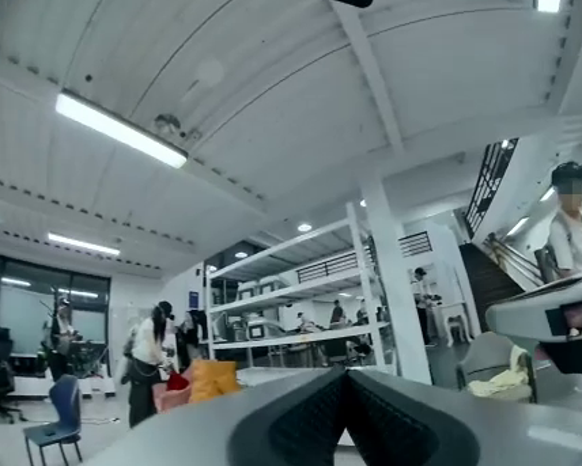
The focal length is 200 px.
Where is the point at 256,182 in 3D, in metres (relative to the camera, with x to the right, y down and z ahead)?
(-0.442, -0.634, 2.661)

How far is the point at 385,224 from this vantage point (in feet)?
6.404

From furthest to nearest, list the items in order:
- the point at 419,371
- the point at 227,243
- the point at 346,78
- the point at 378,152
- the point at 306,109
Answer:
the point at 227,243, the point at 378,152, the point at 306,109, the point at 346,78, the point at 419,371

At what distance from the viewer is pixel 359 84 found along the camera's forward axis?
164.6 centimetres

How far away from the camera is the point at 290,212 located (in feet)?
9.095

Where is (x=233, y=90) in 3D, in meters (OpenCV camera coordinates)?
(-0.524, -1.191, 1.619)

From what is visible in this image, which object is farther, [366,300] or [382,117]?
[382,117]

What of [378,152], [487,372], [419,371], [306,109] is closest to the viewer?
[487,372]

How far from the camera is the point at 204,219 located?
3092 mm

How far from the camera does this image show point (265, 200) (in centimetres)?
299.8

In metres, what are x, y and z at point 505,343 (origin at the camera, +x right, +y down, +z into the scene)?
(1.532, 0.771, 0.828)

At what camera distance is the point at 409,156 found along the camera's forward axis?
2026 millimetres

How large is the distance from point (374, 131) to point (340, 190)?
2.620ft

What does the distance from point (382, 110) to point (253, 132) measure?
1292 mm

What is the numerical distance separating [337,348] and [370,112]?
2603 millimetres

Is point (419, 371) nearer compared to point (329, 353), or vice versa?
point (419, 371)

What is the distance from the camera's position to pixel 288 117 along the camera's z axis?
1.927 meters

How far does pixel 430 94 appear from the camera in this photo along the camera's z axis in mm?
1636

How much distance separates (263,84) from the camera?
161.2cm

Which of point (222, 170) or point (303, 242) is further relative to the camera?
point (222, 170)

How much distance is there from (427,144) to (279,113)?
1.612m

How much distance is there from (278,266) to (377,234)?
1122 millimetres

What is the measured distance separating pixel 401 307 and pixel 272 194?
7.199ft
